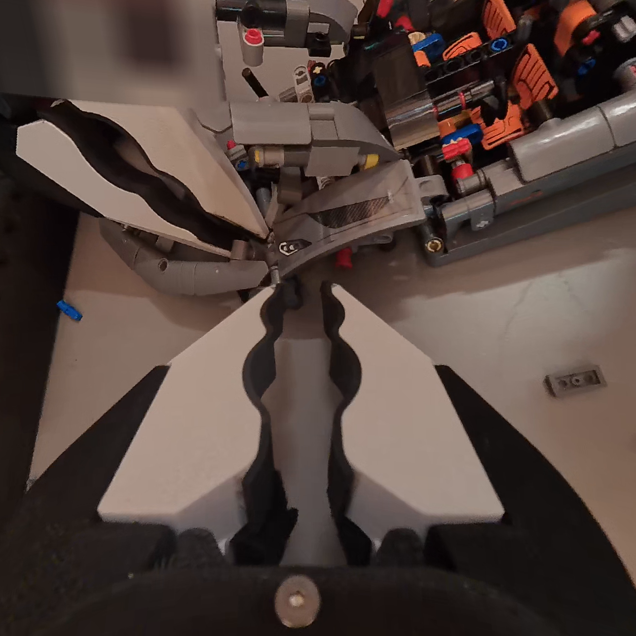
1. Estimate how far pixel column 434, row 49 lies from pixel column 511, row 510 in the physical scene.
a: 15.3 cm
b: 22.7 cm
a
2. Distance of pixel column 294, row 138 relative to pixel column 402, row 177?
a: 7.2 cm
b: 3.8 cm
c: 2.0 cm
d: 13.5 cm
b
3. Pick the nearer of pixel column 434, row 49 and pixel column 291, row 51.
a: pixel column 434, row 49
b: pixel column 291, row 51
a
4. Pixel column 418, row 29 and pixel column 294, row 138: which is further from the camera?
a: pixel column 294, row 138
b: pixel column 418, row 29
b
